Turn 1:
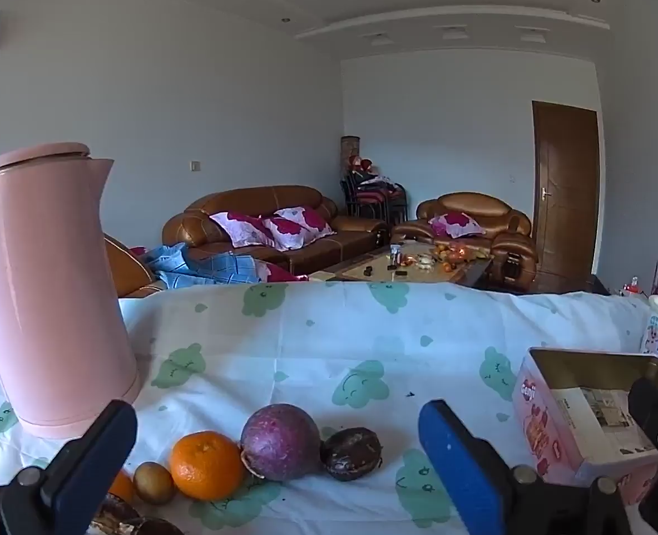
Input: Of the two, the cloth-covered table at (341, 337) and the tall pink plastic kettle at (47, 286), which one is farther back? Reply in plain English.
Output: For the cloth-covered table at (341, 337) versus the tall pink plastic kettle at (47, 286), the deeper object is the cloth-covered table.
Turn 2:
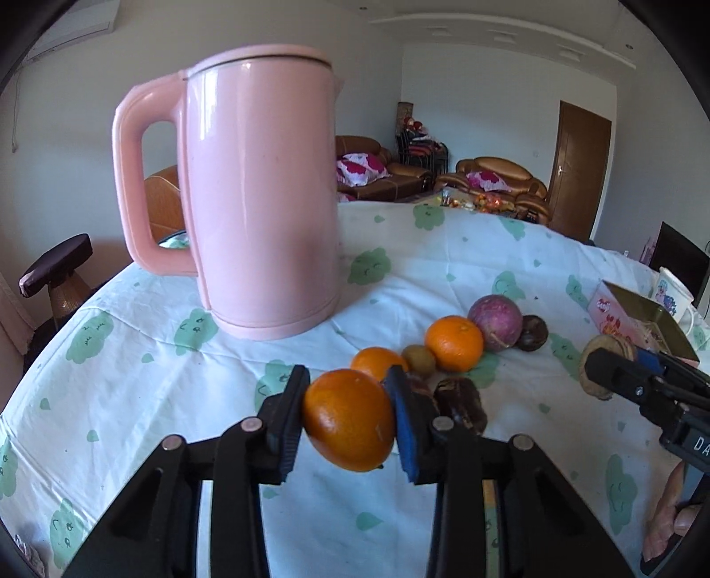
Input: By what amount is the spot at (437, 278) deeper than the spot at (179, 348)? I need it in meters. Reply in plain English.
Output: The spot at (437, 278) is more remote from the camera than the spot at (179, 348) by 0.11m.
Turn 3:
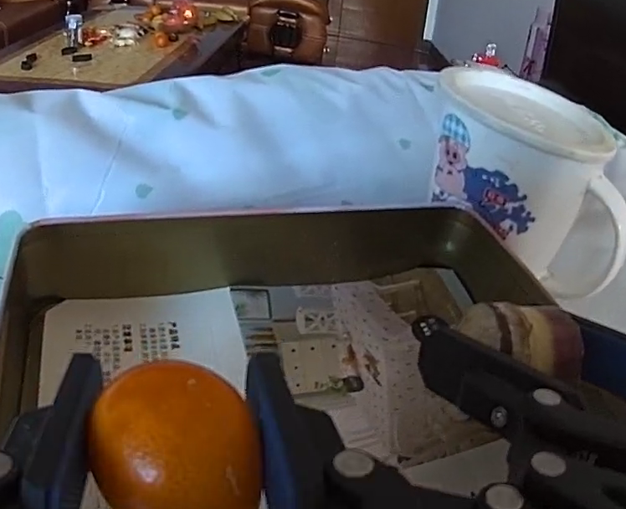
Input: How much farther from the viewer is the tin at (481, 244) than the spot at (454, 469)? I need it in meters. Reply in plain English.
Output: The additional distance from the camera to the tin at (481, 244), beyond the spot at (454, 469), is 0.06m.
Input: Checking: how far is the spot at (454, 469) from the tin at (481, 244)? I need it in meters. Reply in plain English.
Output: Between the spot at (454, 469) and the tin at (481, 244), the distance is 0.10m.
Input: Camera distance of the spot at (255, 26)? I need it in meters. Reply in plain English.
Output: Measured from the camera, the spot at (255, 26) is 2.88m away.
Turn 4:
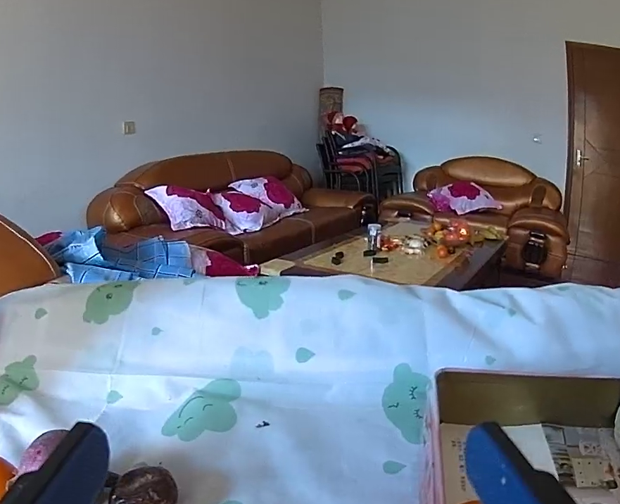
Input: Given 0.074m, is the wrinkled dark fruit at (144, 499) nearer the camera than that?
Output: no
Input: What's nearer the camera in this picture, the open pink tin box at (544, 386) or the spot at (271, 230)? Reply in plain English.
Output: Between the spot at (271, 230) and the open pink tin box at (544, 386), the nearer to the camera turns out to be the open pink tin box at (544, 386).
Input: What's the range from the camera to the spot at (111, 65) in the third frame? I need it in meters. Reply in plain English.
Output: The range from the camera to the spot at (111, 65) in the third frame is 1.40m.
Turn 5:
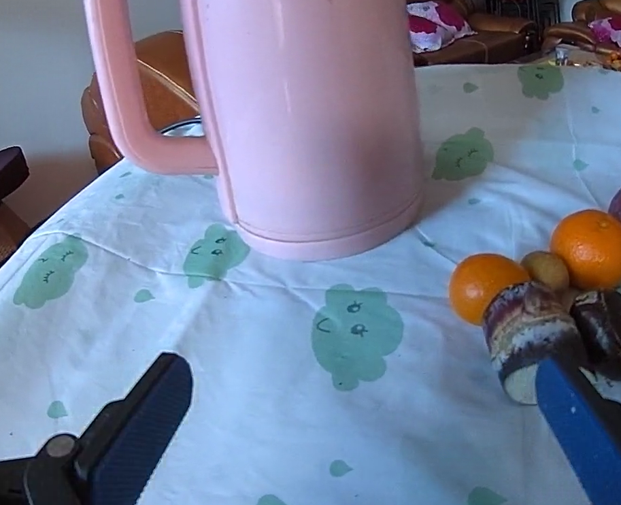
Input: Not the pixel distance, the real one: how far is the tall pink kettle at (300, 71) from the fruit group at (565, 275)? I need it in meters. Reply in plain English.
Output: The straight-line distance between the tall pink kettle at (300, 71) and the fruit group at (565, 275) is 0.17m.
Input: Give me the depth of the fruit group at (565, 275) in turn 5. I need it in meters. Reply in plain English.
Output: The fruit group at (565, 275) in turn 5 sits 0.18m from the camera.
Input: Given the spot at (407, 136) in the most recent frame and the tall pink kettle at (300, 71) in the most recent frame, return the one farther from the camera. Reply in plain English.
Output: Between the spot at (407, 136) in the most recent frame and the tall pink kettle at (300, 71) in the most recent frame, the object deeper in the scene is the spot at (407, 136) in the most recent frame.
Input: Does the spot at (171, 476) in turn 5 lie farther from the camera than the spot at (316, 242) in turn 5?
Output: no
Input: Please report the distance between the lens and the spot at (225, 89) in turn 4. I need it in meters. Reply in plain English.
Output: The photo places the spot at (225, 89) in turn 4 at a depth of 3.39m.
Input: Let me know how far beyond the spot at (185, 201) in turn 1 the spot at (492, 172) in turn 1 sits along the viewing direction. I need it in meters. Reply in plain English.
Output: Along the optical axis, the spot at (492, 172) in turn 1 is offset behind the spot at (185, 201) in turn 1 by 1.15m.
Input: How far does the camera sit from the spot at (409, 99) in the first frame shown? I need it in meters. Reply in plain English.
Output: The spot at (409, 99) in the first frame shown appears at a camera distance of 4.08m.
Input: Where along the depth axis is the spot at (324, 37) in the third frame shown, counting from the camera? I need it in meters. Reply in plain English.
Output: Relative to the camera, the spot at (324, 37) in the third frame shown sits at a depth of 3.04m.
